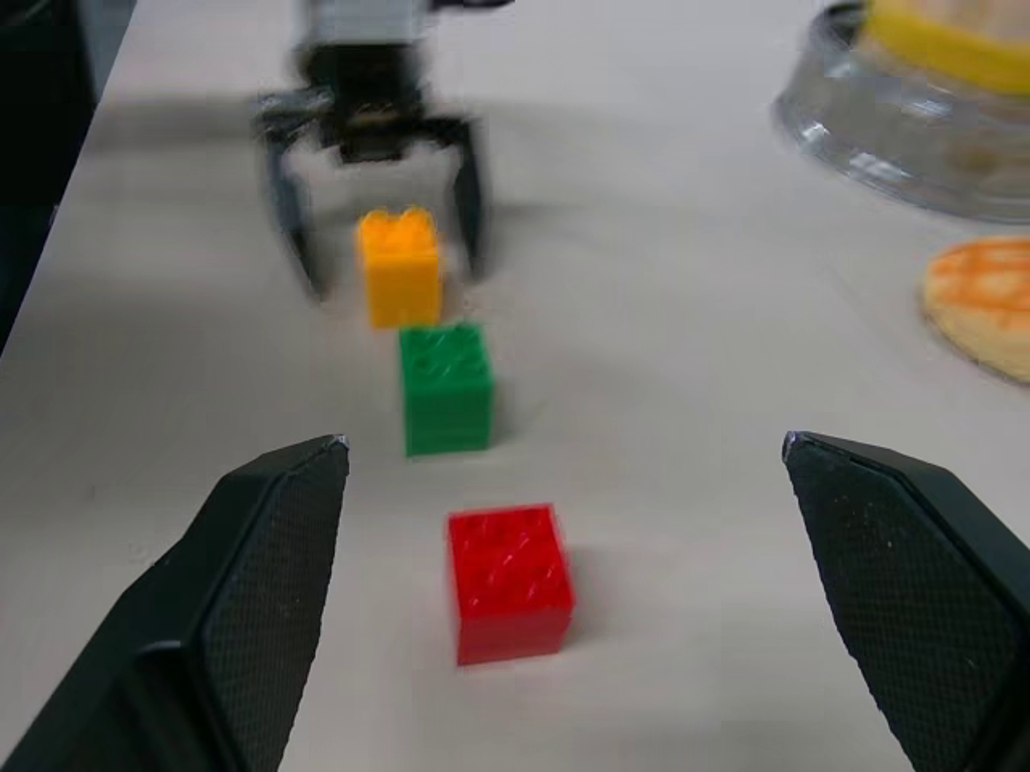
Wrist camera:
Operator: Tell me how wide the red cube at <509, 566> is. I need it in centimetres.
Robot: 3
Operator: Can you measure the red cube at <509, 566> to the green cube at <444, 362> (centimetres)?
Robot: 7
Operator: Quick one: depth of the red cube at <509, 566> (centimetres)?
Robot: 16
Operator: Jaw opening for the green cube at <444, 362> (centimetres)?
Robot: 3
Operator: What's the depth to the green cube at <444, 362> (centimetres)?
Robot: 21
